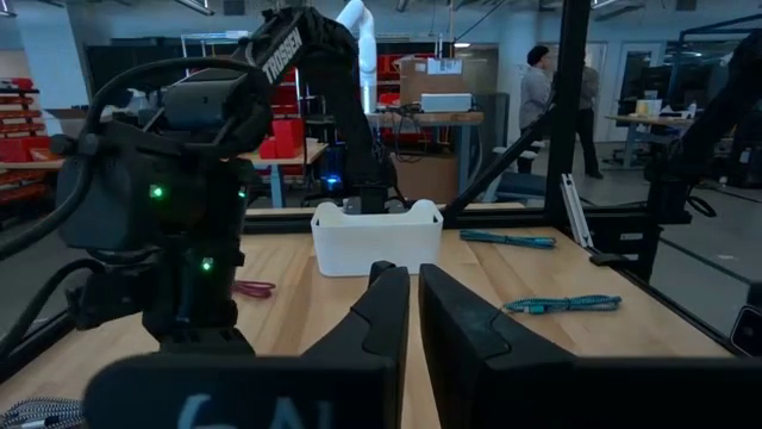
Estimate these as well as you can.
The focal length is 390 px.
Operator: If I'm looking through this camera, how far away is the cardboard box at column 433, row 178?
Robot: roughly 2.563 m
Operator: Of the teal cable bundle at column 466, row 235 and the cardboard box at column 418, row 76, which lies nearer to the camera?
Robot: the teal cable bundle
